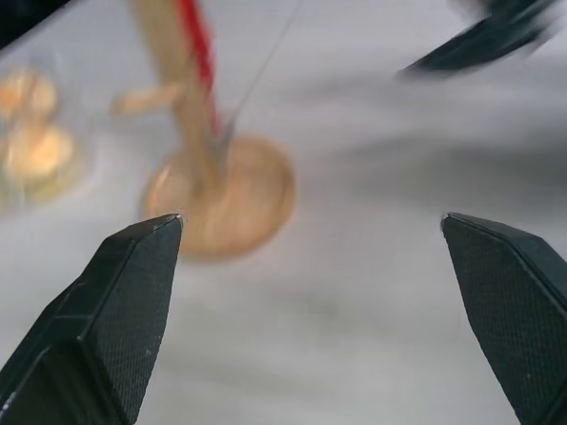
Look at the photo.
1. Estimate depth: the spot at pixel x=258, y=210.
Approx. 11.6 inches
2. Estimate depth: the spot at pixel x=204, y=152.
Approx. 10.6 inches
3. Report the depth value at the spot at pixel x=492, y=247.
Approx. 3.1 inches
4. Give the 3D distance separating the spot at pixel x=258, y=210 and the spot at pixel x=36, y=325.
Approx. 9.4 inches
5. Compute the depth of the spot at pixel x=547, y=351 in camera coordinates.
Approx. 2.4 inches
